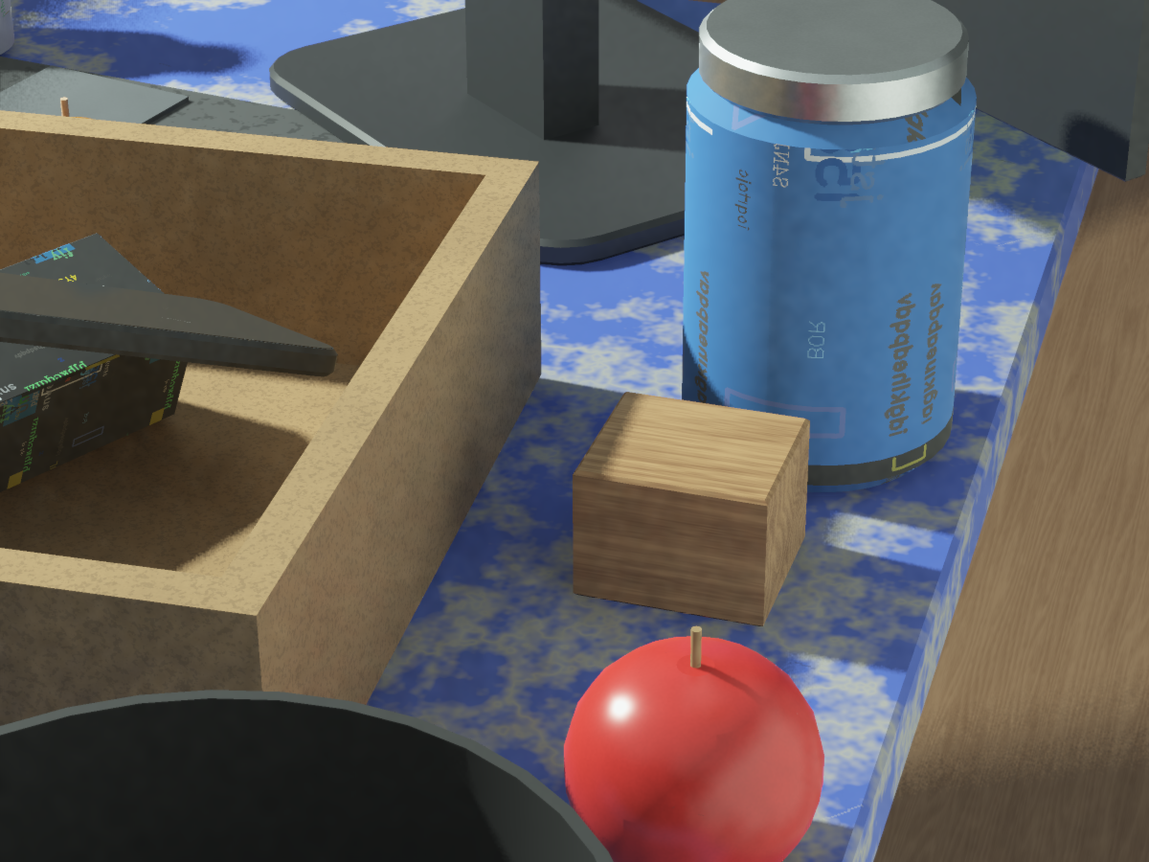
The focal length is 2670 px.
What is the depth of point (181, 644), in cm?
61.9
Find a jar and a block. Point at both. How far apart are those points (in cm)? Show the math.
Jar: pixel (829, 225), depth ≈ 75.3 cm
Block: pixel (690, 508), depth ≈ 72.8 cm
Difference in the image plane ≈ 8.9 cm
Depth difference = 75.3 - 72.8 = 2.5 cm
Total distance = √(difference in the image plane² + depth difference²) = √(8.9² + 2.5²) = 9.2 cm
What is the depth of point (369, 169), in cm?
82.9
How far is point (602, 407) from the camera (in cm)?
85.0
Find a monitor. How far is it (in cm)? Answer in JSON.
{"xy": [640, 98], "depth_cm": 104.3}
